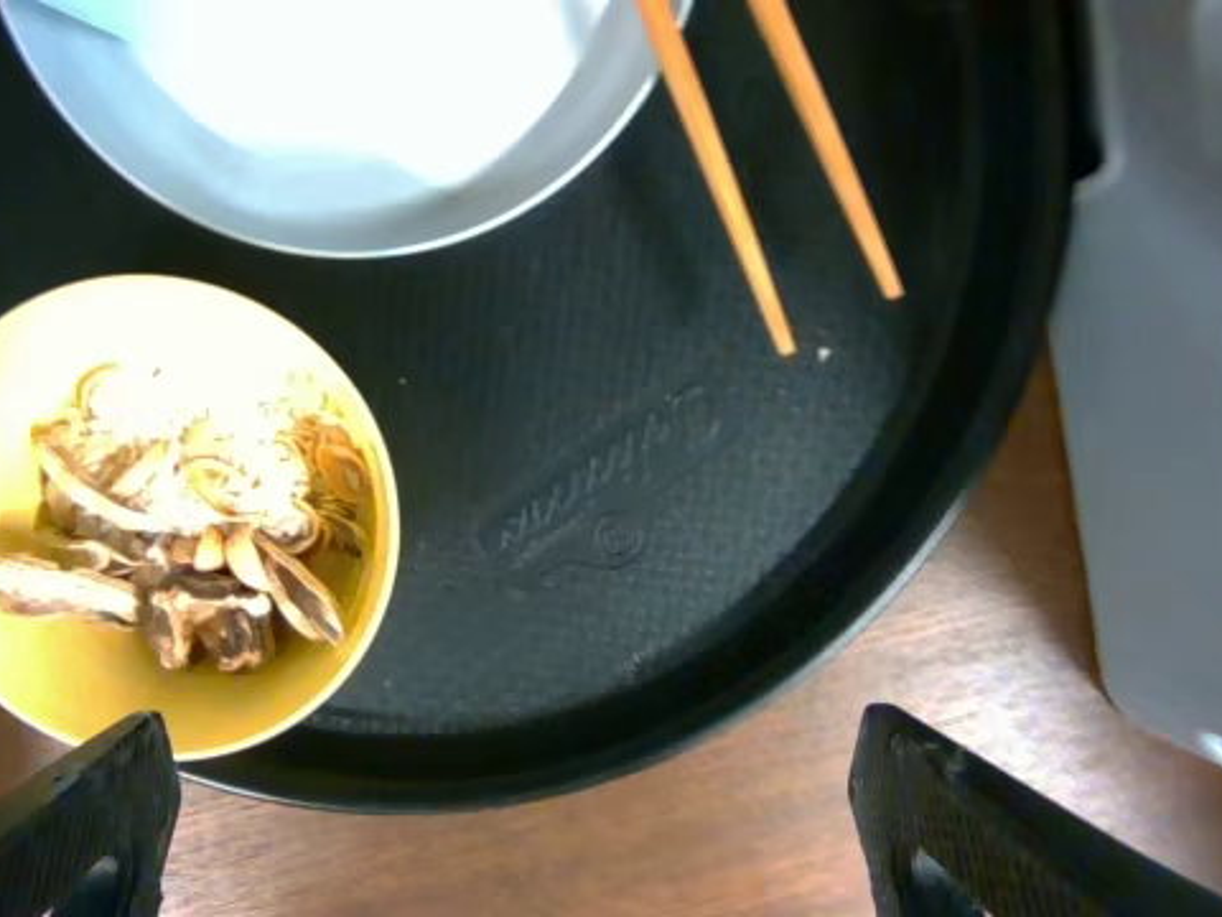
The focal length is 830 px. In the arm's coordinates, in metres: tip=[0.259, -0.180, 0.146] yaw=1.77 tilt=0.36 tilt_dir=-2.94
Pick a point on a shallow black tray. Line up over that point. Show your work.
Shallow black tray: pixel (681, 495)
Where the gripper would land: (518, 522)
Gap right in the image ≈ 0.049 m
Gap up in the image ≈ 0.009 m
Image right, in the arm's axes = (cos(yaw), sin(yaw)) = (cos(1.77), sin(1.77)) = (-0.198, 0.980)
Image up, in the arm's axes = (-sin(yaw), cos(yaw)) = (-0.980, -0.198)
Move = gap right · image right + gap up · image up = 0.049 · (-0.198, 0.980) + 0.009 · (-0.980, -0.198) = (-0.019, 0.046) m
Goal = tip + move = (0.259, -0.180) + (-0.019, 0.046) = (0.240, -0.134) m
Distance to move = √((-0.019)² + 0.046²) = 0.050 m
Lined up to begin with (within 0.02 m)? 0.050 ≥ 0.02, so no
